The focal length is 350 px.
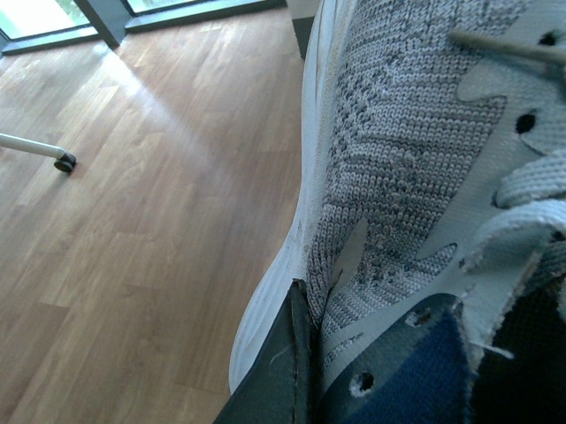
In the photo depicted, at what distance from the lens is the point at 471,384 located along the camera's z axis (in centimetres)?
6.0

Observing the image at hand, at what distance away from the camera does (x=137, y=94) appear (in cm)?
120.1

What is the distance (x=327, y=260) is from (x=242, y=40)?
124.6 cm

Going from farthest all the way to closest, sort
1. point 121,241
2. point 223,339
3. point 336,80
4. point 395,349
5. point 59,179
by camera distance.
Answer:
point 59,179 > point 121,241 > point 223,339 > point 336,80 > point 395,349

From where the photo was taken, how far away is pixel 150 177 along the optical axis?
93.3 centimetres

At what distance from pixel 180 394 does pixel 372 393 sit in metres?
0.634

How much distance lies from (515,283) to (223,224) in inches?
28.55

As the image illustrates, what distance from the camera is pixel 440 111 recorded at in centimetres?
7.5

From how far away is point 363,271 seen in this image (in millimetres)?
85

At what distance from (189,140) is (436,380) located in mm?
977

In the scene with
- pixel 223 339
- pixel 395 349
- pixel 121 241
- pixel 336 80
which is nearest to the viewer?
pixel 395 349

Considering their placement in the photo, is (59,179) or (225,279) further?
(59,179)

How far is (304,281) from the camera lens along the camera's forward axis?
0.092 metres

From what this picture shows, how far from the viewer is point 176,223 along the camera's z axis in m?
0.814

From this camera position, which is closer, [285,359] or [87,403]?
[285,359]

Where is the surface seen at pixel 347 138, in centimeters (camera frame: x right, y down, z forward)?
(1.6, -2.0, 8.9)

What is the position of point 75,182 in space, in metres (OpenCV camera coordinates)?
(-0.618, -0.100, 1.043)

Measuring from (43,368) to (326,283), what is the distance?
0.880 meters

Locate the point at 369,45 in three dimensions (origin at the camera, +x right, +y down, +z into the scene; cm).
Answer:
(2.2, -4.4, 9.1)

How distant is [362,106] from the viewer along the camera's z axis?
0.089 meters

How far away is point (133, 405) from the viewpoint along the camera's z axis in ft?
2.049

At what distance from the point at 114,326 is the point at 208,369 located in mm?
253

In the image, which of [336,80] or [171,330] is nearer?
[336,80]
